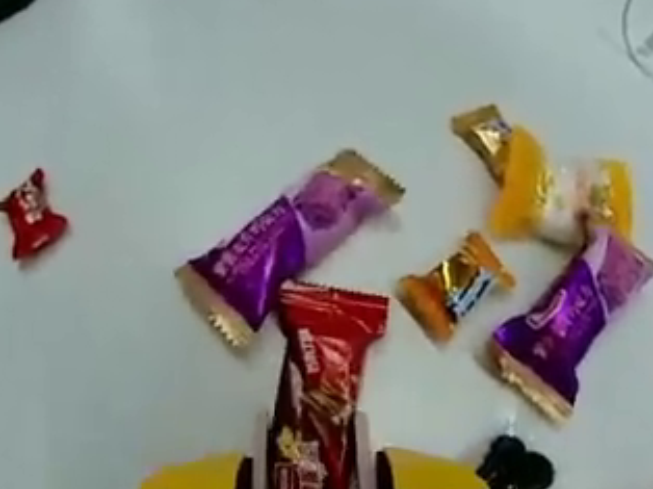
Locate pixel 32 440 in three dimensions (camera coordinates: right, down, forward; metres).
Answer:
(-0.111, 0.074, 0.127)

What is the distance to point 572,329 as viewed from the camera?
13.7cm

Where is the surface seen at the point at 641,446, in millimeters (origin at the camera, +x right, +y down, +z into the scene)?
(126, 79, 128)

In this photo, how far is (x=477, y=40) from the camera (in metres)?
0.251

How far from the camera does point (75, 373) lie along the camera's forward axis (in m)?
0.142

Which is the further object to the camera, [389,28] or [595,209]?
[389,28]

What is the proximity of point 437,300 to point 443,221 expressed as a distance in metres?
0.041

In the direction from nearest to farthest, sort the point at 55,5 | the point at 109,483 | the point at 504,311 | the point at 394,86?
the point at 109,483 → the point at 504,311 → the point at 394,86 → the point at 55,5

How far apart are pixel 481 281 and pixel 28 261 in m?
0.192

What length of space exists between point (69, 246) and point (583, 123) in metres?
0.274

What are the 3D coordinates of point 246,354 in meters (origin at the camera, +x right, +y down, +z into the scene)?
(-0.028, 0.039, 0.149)

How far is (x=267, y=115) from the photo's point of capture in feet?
0.687

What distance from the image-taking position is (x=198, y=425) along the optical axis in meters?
0.136

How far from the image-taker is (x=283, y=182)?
0.188 metres

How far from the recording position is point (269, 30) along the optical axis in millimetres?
251

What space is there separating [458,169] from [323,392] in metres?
0.120

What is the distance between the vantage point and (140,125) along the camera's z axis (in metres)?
0.208

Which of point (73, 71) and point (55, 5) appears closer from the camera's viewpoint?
point (73, 71)

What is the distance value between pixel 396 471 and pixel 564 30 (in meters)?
0.326

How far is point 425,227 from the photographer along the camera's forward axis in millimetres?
177

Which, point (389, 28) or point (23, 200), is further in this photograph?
point (389, 28)

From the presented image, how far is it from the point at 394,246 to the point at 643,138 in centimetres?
18.6

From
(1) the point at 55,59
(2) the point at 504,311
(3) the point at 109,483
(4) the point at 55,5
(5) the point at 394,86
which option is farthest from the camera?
(4) the point at 55,5
